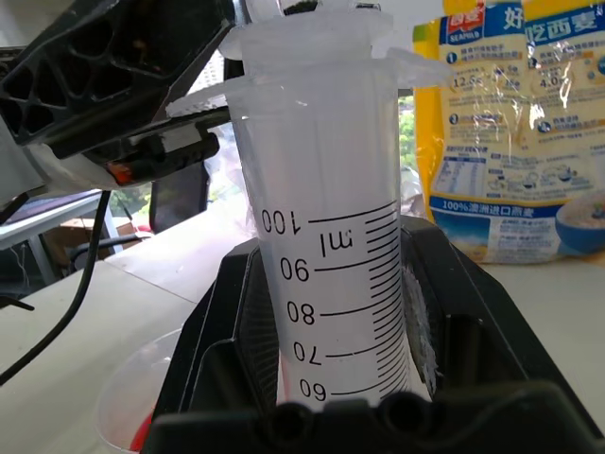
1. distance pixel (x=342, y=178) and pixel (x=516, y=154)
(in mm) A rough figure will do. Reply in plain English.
I'd say 332 millimeters.
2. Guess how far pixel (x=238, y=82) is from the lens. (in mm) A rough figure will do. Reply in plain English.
It's about 68 millimeters away.
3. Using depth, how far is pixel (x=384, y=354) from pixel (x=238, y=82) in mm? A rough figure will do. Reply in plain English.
Approximately 64 millimeters.
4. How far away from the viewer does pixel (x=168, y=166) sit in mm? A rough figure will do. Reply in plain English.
It's 156 millimeters away.
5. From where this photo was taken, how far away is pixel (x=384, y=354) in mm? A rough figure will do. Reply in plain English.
82 millimeters or so.
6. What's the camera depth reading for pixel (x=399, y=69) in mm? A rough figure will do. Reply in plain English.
Its depth is about 70 millimeters.
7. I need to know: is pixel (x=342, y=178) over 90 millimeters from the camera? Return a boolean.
False
